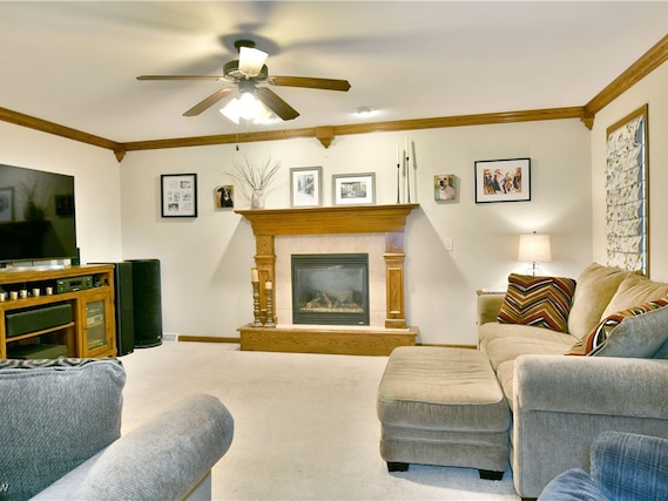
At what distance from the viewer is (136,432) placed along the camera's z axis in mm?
1122

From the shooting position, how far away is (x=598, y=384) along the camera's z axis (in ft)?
5.82

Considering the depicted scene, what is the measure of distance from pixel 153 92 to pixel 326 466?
3004 mm

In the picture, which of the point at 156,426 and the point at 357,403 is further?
the point at 357,403

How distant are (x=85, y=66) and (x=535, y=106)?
3784mm

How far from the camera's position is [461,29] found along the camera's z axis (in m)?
2.58

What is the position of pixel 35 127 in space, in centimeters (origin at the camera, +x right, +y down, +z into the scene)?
(-283, -117, 410)

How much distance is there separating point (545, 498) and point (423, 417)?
4.11 ft

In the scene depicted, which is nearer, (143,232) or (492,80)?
(492,80)

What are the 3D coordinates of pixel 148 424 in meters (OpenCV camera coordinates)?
(-0.50, 0.47, 1.18)

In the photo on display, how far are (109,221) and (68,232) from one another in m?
0.91

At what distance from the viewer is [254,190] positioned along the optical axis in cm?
488

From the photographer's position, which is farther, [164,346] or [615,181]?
[164,346]

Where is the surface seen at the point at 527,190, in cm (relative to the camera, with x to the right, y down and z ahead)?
(190, -59, 441)

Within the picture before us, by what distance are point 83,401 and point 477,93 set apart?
3.67 metres

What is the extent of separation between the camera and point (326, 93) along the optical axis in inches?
142

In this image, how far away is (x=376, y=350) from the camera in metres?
4.40

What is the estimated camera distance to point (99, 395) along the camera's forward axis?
102cm

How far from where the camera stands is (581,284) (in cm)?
343

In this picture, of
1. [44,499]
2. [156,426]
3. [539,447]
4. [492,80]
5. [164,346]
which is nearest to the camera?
[44,499]

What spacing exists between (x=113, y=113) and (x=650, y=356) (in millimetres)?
4352

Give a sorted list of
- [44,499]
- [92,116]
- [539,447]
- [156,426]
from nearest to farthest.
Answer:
[44,499] < [156,426] < [539,447] < [92,116]

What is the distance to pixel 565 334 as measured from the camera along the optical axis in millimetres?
3212
